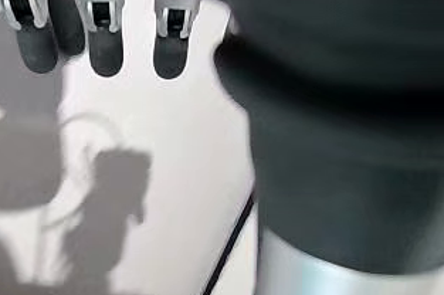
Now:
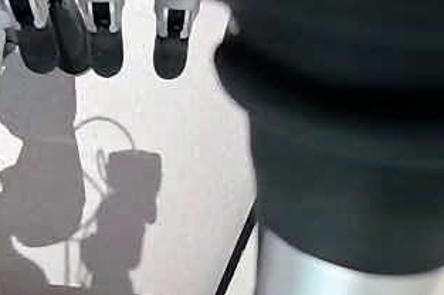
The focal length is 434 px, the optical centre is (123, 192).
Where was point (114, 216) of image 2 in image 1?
[98, 212]
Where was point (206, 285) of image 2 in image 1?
[190, 288]
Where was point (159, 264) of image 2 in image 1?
[144, 263]
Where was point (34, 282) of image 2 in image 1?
[12, 277]
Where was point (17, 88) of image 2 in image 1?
[4, 75]
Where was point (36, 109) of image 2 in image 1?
[23, 99]
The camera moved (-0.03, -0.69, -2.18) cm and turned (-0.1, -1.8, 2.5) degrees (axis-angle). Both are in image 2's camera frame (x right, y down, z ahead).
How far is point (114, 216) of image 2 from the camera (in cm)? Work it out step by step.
Same point in image 1: (98, 212)
Lens distortion: small
With the camera's turn undone = (98, 212) rotated by (0.1, 1.8, -2.5) degrees = (113, 212)
Disparity in y = 212 − 216 = -4 px, too small to triangulate
Depth ≈ 81.0 cm
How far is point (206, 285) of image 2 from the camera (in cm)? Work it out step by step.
Same point in image 1: (190, 288)
Lens distortion: small
With the camera's turn undone = (190, 288) rotated by (0.1, 1.8, -2.5) degrees = (208, 284)
Disparity in x = 208 − 206 = 2 px, too small to triangulate
Depth ≈ 85.7 cm
